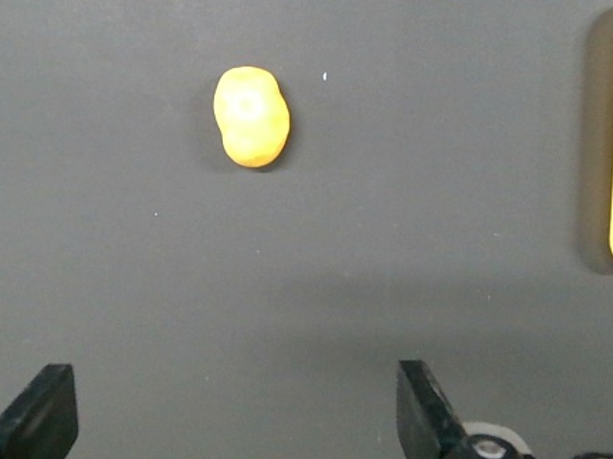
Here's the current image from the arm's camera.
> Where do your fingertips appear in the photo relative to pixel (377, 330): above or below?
below
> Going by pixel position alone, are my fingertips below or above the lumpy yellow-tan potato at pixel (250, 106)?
below
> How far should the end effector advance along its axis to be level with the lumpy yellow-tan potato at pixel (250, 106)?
roughly 340 mm
